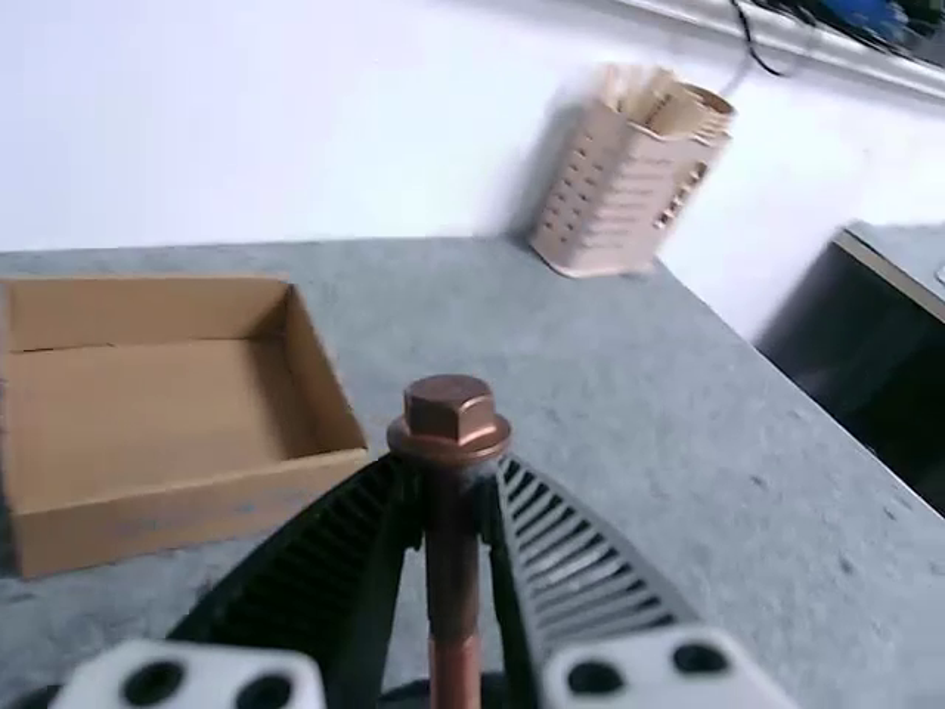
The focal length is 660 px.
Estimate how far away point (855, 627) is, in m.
0.448
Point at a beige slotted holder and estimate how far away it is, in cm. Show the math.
Pixel: (628, 177)
Opposite edges: (580, 276), (679, 78)
Span in pixels = √((679 − 580)² + (276 − 78)²) = 221 px
Actual span ≈ 21.8 cm
Distance = focal length × actual span ÷ span in pixels = 660 × 21.8 ÷ 221 = 65.1 cm
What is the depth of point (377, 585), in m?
0.095
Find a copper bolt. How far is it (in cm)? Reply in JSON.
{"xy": [452, 423], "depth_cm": 11.7}
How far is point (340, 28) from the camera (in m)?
0.470
